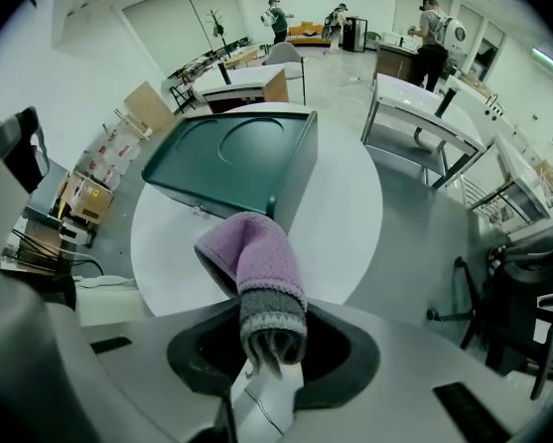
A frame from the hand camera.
Q: Let me check the distance from the cloth at (251,257) to the spot at pixel (282,188).
A: Roughly 2.5 in in a straight line.
Q: Distance of the cloth at (251,257) from the lens?
A: Its depth is about 3.9 in.
Q: Let me know the depth of the spot at pixel (295,290).
A: Its depth is about 3.0 in.
